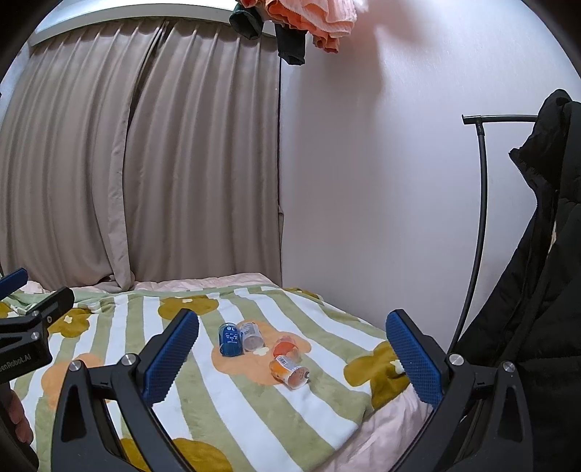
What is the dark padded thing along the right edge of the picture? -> It looks like a black quilted coat or jacket.
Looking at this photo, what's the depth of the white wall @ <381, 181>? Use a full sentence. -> The distance from the camera to the white wall @ <381, 181> comes out to 0.824 m.
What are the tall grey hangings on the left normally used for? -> They are curtains, normally used to cover a window and block light.
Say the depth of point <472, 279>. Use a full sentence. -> Point <472, 279> appears at a camera distance of 0.377 m.
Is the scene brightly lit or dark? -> It is brightly lit, with fairly even light across the room.
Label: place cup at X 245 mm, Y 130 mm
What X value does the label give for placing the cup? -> 245 mm
